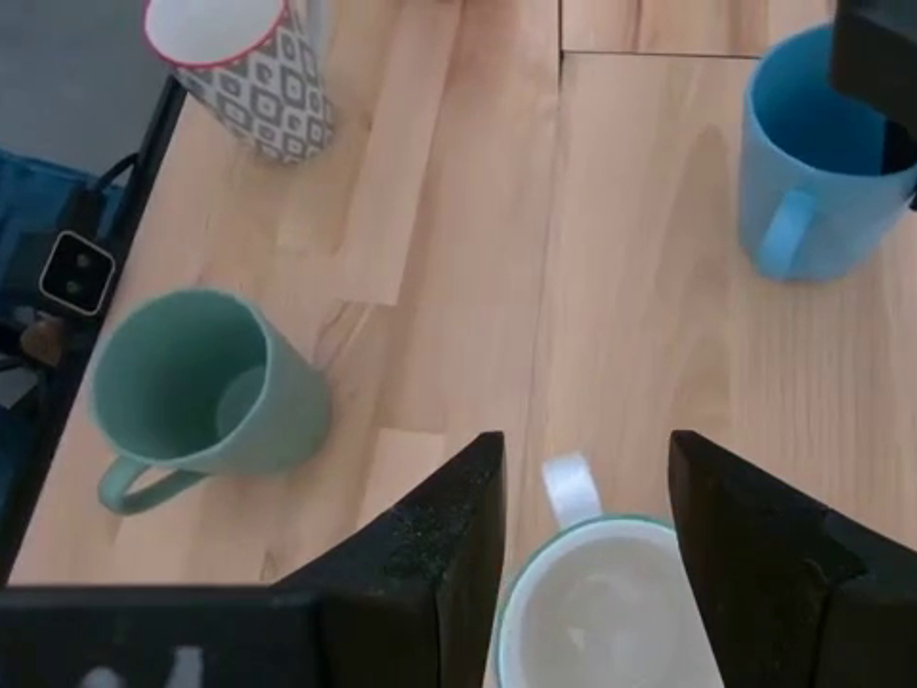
Question: Moving forward 2.7 cm along where it's aimed, does the hand stay short of the white mug seen at (587, 610)? (yes/no)
Answer: Yes

